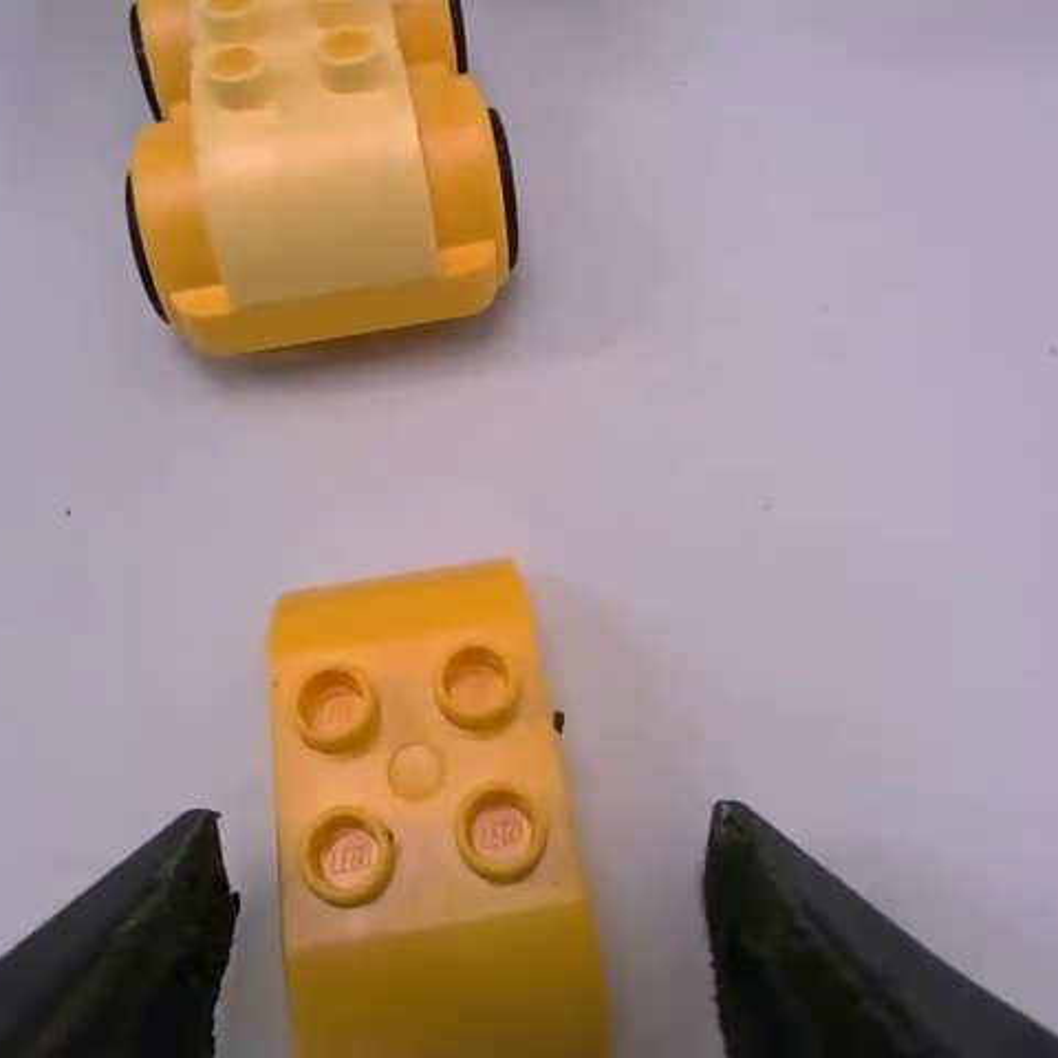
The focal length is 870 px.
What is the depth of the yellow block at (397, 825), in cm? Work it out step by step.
Physical span ~ 3.0 cm
Opposite edges: (278, 839), (569, 807)
Apparent span = sqrt((569 - 278)**2 + (839 - 807)**2) = 293 px
Depth = focal length * physical span / apparent span = 870 * 3.0 / 293 = 8.9 cm
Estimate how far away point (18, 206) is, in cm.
17.3
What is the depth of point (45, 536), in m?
0.135
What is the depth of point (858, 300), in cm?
14.9
